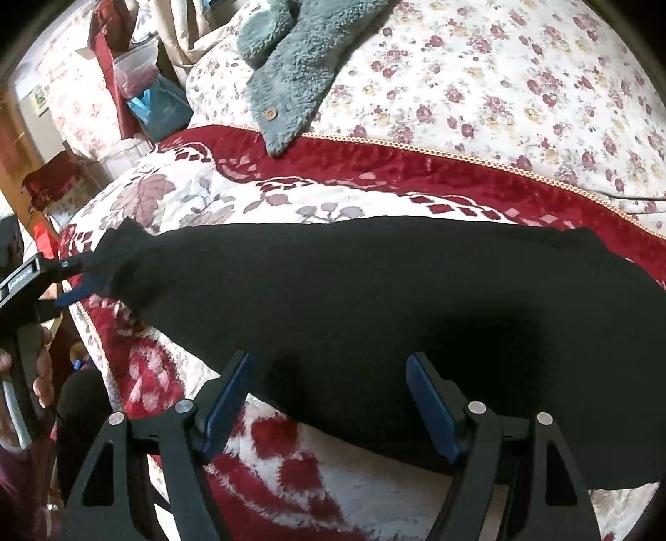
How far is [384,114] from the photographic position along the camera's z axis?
1.058 feet

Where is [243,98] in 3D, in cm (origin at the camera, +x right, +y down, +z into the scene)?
(-20.0, -43.4, 44.6)

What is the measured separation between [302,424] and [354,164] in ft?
1.204

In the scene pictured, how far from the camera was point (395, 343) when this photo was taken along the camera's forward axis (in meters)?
0.132

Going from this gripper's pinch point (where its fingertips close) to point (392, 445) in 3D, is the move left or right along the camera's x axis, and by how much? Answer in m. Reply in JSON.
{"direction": "right", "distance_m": 0.031}

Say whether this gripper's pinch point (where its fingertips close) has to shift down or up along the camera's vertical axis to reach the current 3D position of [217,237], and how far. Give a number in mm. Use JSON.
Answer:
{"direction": "up", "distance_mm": 82}

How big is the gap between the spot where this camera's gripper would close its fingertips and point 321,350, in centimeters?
1.3

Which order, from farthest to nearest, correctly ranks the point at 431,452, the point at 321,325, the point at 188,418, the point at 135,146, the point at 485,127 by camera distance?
the point at 135,146
the point at 485,127
the point at 321,325
the point at 431,452
the point at 188,418

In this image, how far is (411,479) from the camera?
100mm

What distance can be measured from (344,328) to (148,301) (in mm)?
210

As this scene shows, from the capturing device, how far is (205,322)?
0.177 meters

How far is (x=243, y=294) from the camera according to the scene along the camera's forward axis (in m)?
0.175

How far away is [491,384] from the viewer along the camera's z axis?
10.7cm

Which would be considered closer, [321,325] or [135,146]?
[321,325]

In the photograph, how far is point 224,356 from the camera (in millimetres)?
163

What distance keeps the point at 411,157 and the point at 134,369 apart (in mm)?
437

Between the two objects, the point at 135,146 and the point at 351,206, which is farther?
the point at 135,146

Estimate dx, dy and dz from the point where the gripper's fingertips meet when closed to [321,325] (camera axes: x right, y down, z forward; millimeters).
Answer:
(-6, -14, 19)

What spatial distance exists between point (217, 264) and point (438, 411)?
0.190 metres

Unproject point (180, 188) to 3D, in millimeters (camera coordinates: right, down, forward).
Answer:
(-288, -189, 408)

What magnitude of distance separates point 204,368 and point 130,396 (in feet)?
0.345

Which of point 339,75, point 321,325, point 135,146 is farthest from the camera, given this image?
point 135,146

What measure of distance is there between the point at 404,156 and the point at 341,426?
0.352m

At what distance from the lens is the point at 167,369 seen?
7.05 inches

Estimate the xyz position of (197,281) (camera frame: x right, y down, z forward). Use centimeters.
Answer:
(-11.1, -0.4, 19.5)

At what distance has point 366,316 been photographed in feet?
0.472

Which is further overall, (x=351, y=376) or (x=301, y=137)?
(x=301, y=137)
